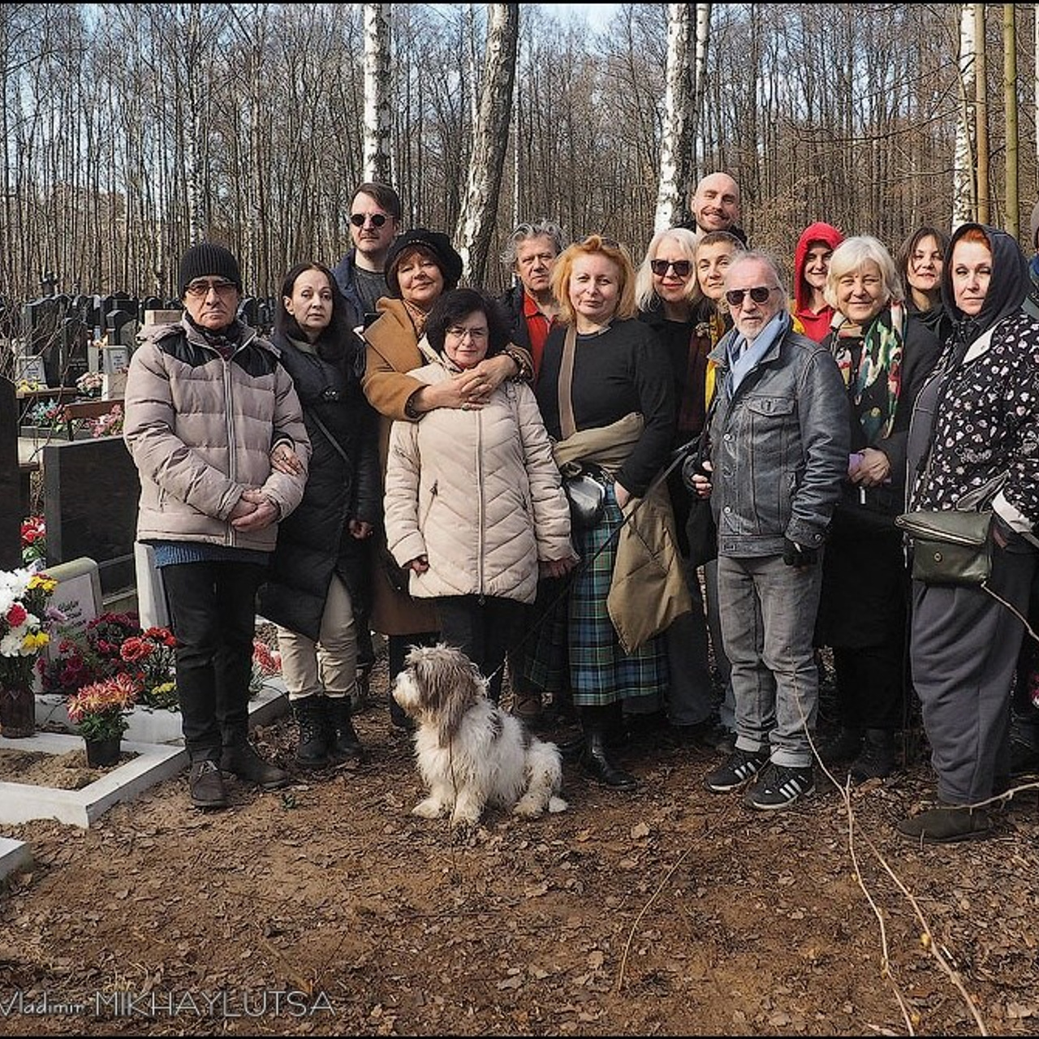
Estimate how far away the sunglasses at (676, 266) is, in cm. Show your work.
Edges: (650, 267), (692, 269)
Real size ≈ 14.3 cm
Apparent size = √((692 − 650)² + (269 − 267)²) = 42 px
Focal length ≈ 1120 px
Distance from the camera = focal length × real size / apparent size = 1120 × 14.3 / 42 = 381.3 cm
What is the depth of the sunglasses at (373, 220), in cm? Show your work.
Edges: (349, 220), (386, 220)
Real size ≈ 13.6 cm
Apparent size = 386 − 349 = 37 px
Distance from the camera = focal length × real size / apparent size = 1120 × 13.6 / 37 = 411.7 cm
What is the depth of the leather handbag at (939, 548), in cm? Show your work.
Edges: (896, 522), (993, 522)
Real size ≈ 26.4 cm
Apparent size = 993 − 896 = 97 px
Distance from the camera = focal length × real size / apparent size = 1120 × 26.4 / 97 = 304.8 cm
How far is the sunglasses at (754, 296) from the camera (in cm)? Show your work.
Edges: (726, 298), (770, 294)
Real size ≈ 13.3 cm
Apparent size = √((770 − 726)² + (298 − 294)²) = 44 px
Distance from the camera = focal length × real size / apparent size = 1120 × 13.3 / 44 = 338.5 cm
